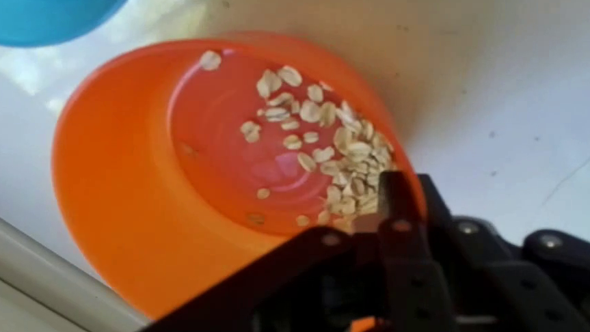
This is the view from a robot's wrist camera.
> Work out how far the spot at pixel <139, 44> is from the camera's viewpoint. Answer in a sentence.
The depth of the spot at pixel <139, 44> is 18.9 cm.
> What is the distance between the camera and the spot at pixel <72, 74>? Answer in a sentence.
The distance between the lens and the spot at pixel <72, 74> is 20.7 cm.
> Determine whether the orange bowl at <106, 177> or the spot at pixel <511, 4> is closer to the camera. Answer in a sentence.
Comparing the orange bowl at <106, 177> and the spot at pixel <511, 4>, the smaller distance from the camera belongs to the spot at pixel <511, 4>.
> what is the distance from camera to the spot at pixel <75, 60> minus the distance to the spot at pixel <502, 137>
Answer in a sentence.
The range offset of the spot at pixel <75, 60> beyond the spot at pixel <502, 137> is 2.7 cm.
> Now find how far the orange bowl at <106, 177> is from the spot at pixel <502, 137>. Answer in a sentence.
distance from the spot at pixel <502, 137> to the orange bowl at <106, 177> is roughly 14.0 cm
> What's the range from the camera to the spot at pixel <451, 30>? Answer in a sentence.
Along the camera's viewing axis, the spot at pixel <451, 30> is 15.8 cm out.
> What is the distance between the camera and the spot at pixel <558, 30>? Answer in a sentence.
The distance from the camera to the spot at pixel <558, 30> is 15.1 cm.
